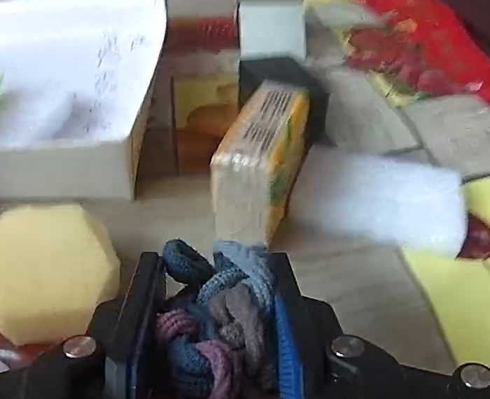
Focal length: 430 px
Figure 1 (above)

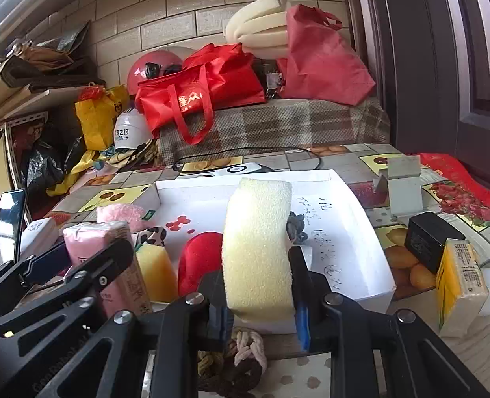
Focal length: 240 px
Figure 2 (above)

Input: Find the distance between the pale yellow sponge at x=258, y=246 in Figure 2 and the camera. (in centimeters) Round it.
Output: It's roughly 9 centimetres from the lens.
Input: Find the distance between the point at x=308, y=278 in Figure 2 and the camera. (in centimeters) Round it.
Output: Roughly 9 centimetres from the viewpoint.
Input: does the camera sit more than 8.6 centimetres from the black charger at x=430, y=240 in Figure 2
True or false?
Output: true
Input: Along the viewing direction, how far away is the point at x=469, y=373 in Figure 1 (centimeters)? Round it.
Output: 7 centimetres.
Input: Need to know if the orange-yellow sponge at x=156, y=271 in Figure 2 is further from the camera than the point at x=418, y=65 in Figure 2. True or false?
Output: false
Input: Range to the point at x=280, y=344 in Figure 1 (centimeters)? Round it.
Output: 9 centimetres from the camera.
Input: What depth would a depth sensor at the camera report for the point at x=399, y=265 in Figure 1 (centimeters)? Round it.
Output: Somewhere near 19 centimetres.
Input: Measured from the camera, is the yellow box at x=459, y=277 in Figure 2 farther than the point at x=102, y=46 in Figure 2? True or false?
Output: false
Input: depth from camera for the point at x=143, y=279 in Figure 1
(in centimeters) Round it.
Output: Somewhere near 10 centimetres.
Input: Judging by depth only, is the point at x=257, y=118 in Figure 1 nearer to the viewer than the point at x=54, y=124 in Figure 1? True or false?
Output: true
